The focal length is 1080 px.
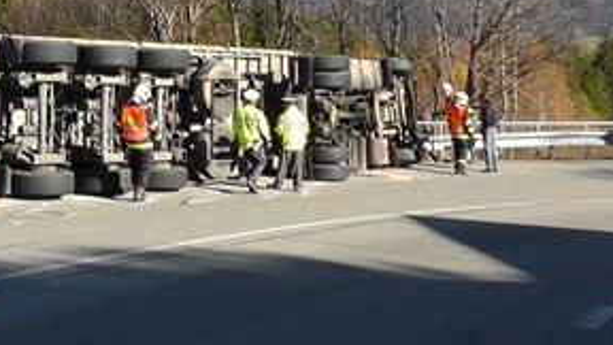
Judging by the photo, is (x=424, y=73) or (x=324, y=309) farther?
(x=424, y=73)

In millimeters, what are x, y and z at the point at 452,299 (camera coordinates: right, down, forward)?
(1232, 1080, 9553)

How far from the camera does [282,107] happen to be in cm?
2045

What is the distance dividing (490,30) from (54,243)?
43.2 m

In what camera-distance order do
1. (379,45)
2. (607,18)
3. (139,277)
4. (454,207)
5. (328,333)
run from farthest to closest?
(607,18) → (379,45) → (454,207) → (139,277) → (328,333)

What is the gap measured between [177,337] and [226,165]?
1196 cm

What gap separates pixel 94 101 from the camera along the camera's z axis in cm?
1734

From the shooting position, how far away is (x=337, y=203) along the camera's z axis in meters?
16.5

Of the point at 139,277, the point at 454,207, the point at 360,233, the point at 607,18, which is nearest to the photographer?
the point at 139,277

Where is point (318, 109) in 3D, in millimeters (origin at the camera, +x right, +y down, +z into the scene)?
(217, -1218, 21105)

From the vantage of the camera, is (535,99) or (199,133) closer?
(199,133)

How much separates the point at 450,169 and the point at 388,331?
668 inches

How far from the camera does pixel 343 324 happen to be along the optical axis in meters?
8.23

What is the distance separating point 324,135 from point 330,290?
11690mm

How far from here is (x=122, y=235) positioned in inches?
486

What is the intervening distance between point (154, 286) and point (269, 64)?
1205cm

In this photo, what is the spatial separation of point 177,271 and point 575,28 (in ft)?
156

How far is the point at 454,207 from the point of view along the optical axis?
1660cm

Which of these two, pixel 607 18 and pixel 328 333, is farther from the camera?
pixel 607 18

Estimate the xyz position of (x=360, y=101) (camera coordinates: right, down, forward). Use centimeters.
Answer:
(112, -150, 2291)

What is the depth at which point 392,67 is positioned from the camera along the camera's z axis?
23745 mm

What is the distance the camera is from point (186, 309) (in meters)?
8.42

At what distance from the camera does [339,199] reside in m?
17.1
